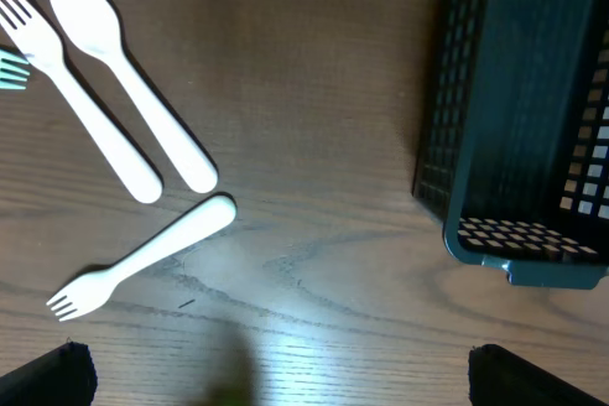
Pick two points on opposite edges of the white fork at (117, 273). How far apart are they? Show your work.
Actual size ≈ 16.1 cm
Edge pixels: (54, 314), (232, 200)
Size in the image = sqrt((232 - 54)^2 + (314 - 200)^2) = 211 px
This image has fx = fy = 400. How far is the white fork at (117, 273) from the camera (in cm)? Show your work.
Depth = focal length * actual size / size in the image = 400 * 16.1 / 211 = 30.5 cm
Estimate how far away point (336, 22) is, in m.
0.267
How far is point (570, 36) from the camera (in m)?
0.274
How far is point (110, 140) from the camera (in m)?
0.273
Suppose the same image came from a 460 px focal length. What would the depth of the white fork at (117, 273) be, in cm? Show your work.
Depth = focal length * actual size / size in the image = 460 * 16.1 / 211 = 35.1 cm
